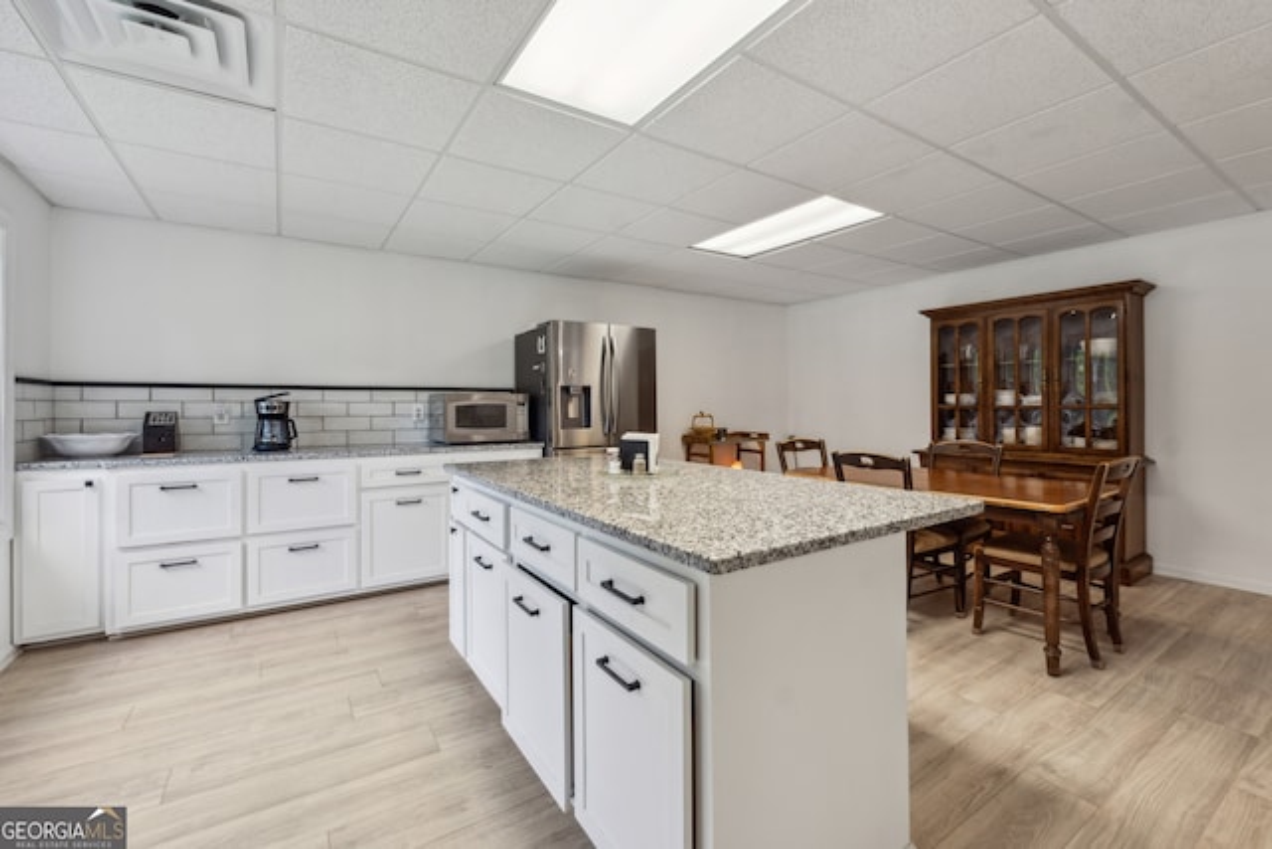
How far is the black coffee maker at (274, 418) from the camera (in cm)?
337.9
